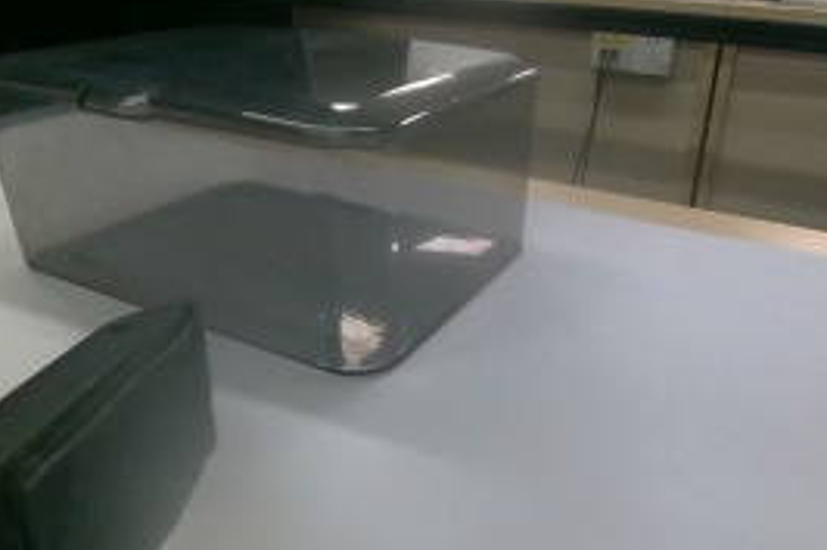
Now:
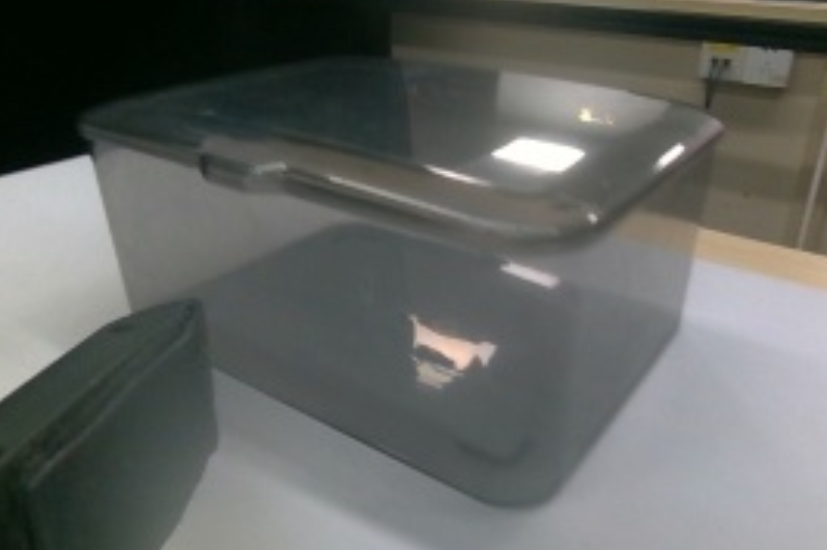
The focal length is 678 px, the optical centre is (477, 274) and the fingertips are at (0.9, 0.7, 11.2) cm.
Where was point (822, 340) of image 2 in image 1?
[643, 257]
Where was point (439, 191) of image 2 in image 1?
[281, 107]
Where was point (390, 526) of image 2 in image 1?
[251, 396]
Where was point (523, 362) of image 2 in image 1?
[352, 260]
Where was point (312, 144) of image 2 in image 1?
[178, 80]
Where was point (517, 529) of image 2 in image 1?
[360, 391]
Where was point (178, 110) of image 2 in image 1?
[59, 61]
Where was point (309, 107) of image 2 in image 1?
[179, 56]
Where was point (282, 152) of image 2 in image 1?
[150, 86]
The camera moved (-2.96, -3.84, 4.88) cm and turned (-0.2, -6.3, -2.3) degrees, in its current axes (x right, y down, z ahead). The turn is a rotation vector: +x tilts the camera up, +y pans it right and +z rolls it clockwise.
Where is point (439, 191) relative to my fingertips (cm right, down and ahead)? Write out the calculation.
In image 1: (281, 107)
Lens distortion: small
Corrected for the turn = (281, 107) rotated by (0.2, 6.3, 2.3) degrees = (366, 103)
Disparity in y = 103 - 191 = -88 px
Pixels from centre = 103 - 274 = -171 px
Depth = (focal length · move down - pixels from centre · move ahead) / disparity = (678 · (-3.84) - (-171) · 4.88) / (-88) = (-2603.52 - (-834.48)) / (-88) = -1769.04 / (-88) = 20.1 cm
Right of the camera = (x - centre x) · depth / focal length = (439 - 477) · 20.1 / 678 = -1.1 cm
Down from the camera = (y - centre y) · depth / focal length = (191 - 274) · 20.1 / 678 = -2.5 cm
From the fingertips = (right, down, depth) - fingertips = (-1.1, -2.5, 20.1) - (0.9, 0.7, 11.2) = (-2.0, -3.2, 8.9) cm
If I closed now, would that point be between the fingertips? no
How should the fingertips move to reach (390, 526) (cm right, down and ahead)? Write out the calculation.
In image 1: (251, 396)
Lens distortion: small
Corrected for the turn = (251, 396) rotated by (0.2, 6.3, 2.3) degrees = (327, 383)
Disparity in y = 383 - 526 = -143 px
Pixels from centre = 383 - 274 = 109 px
Depth = (focal length · move down - pixels from centre · move ahead) / disparity = (678 · (-3.84) - 109 · 4.88) / (-143) = (-2603.52 - 531.92) / (-143) = -3135.44 / (-143) = 21.9 cm
Right of the camera = (x - centre x) · depth / focal length = (390 - 477) · 21.9 / 678 = -2.8 cm
Down from the camera = (y - centre y) · depth / focal length = (526 - 274) · 21.9 / 678 = 8.1 cm
From the fingertips = (right, down, depth) - fingertips = (-2.8, 8.1, 21.9) - (0.9, 0.7, 11.2) = (-3.7, 7.4, 10.7) cm
If I closed now, would that point be between the fingertips? no
